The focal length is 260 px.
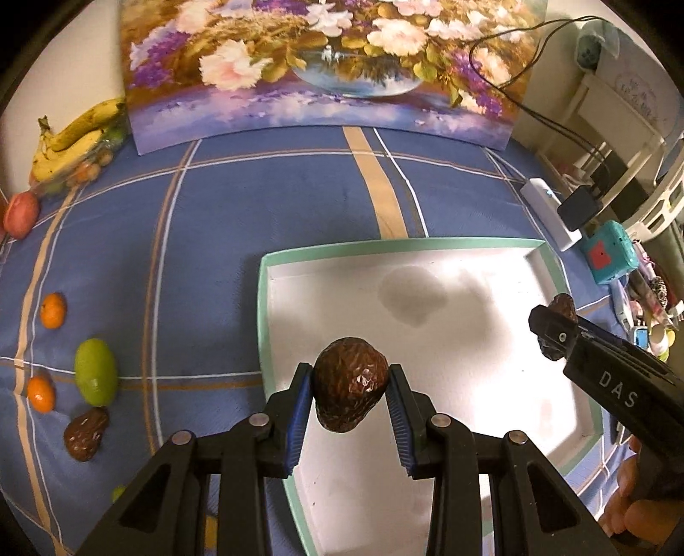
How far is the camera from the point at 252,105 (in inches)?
9.57

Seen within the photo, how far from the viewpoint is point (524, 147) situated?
41.1 centimetres

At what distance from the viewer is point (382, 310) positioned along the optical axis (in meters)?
0.194

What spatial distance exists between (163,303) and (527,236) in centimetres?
39.5

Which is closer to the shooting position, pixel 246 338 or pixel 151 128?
pixel 246 338

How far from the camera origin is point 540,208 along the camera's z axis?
0.946 feet

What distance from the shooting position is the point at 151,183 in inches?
8.46

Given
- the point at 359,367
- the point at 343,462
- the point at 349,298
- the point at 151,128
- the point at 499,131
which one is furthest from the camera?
the point at 499,131

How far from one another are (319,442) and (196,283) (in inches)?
5.81

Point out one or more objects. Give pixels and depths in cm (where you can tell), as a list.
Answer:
- red fruit [20, 214]
- flower painting [325, 64]
- dark brown wrinkled avocado [349, 394]: 9.5 cm
- green fruit [95, 377]

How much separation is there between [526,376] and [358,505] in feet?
0.584

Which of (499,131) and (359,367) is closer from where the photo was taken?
(359,367)

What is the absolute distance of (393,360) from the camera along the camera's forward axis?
18.0 centimetres

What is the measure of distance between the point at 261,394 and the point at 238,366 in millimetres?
25

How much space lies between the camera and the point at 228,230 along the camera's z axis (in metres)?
0.203

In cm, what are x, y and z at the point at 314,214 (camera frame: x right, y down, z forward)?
(-2.7, -7.5, 22.0)

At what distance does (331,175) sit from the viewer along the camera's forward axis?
24.4cm

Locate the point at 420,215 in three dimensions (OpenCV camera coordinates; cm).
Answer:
(7.2, -8.2, 23.6)
